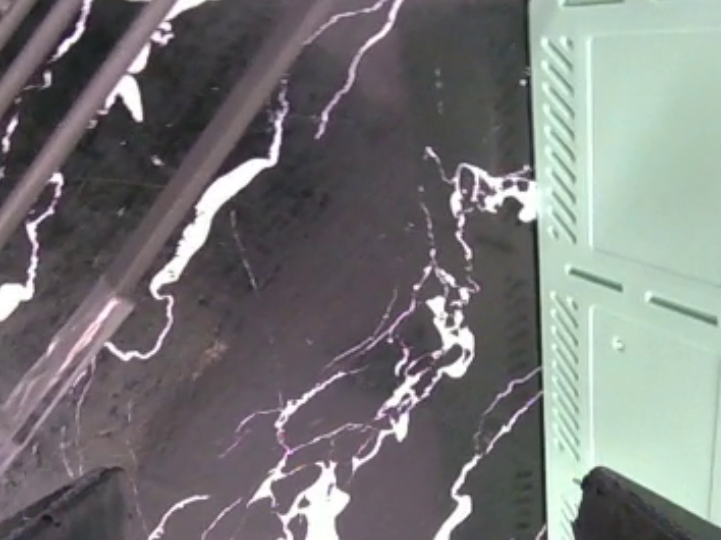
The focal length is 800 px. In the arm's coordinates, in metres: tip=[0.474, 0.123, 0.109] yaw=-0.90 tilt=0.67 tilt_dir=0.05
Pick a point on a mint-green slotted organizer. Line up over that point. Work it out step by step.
Mint-green slotted organizer: pixel (677, 210)
Going straight down, the gripper lands at: (205, 347)
Offset right in the picture: about 0.112 m
Offset up in the picture: about 0.040 m
Picture right, in the arm's axes = (cos(yaw), sin(yaw)) = (cos(-0.90), sin(-0.90)) = (0.622, -0.783)
Picture up, in the arm's axes = (-sin(yaw), cos(yaw)) = (0.783, 0.622)
Move = offset right * picture right + offset up * picture up = 0.112 * (0.622, -0.783) + 0.040 * (0.783, 0.622) = (0.101, -0.063) m
Target = tip + move = (0.474, 0.123) + (0.101, -0.063) = (0.575, 0.060) m
Distance to move = sqrt(0.101^2 + (-0.063)^2) = 0.119 m
Lined up before the move (within 0.02 m)? 0.119 >= 0.02, so no
